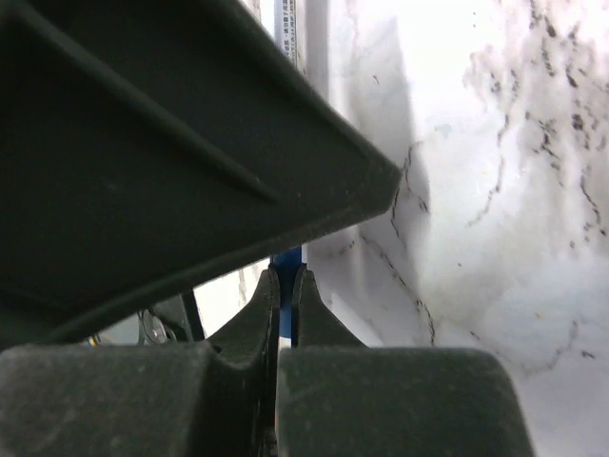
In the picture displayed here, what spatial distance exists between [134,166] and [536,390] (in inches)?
4.40

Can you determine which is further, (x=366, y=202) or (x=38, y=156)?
(x=366, y=202)

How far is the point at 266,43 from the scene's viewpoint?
68 millimetres

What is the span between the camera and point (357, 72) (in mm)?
114

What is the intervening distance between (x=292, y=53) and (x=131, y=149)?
0.090 meters

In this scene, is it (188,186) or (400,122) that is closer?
(188,186)

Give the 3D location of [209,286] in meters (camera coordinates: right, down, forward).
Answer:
(-0.066, 0.037, 0.252)

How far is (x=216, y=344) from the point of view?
0.248ft

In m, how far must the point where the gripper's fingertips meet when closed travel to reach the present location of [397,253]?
0.046

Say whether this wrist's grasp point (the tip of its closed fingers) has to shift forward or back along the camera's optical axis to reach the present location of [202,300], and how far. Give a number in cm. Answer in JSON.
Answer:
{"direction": "forward", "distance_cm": 12.0}

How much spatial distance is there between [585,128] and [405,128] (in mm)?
43

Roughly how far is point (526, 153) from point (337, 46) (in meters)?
0.066

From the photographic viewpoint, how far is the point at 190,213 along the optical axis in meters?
0.067

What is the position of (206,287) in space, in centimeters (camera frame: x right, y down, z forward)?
(-7.0, 3.9, 25.8)

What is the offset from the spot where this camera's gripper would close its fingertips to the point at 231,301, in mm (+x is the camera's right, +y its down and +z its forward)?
(-40, 24, 82)

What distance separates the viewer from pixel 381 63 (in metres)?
0.107

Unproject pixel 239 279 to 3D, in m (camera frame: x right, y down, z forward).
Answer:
(-0.039, 0.028, 0.214)

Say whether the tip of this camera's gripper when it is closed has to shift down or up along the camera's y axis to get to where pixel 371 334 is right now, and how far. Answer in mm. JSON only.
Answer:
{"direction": "down", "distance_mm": 20}

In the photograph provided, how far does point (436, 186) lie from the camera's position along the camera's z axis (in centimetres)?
10.5

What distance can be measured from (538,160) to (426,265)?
0.143ft

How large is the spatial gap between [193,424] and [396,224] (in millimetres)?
96

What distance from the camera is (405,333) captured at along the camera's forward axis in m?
0.129

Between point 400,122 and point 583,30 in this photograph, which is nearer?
point 583,30

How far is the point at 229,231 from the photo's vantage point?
71mm

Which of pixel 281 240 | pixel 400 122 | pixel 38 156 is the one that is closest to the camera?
pixel 38 156

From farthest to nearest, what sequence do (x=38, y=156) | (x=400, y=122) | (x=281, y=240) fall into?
(x=400, y=122) → (x=281, y=240) → (x=38, y=156)

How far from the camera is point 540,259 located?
0.294 ft
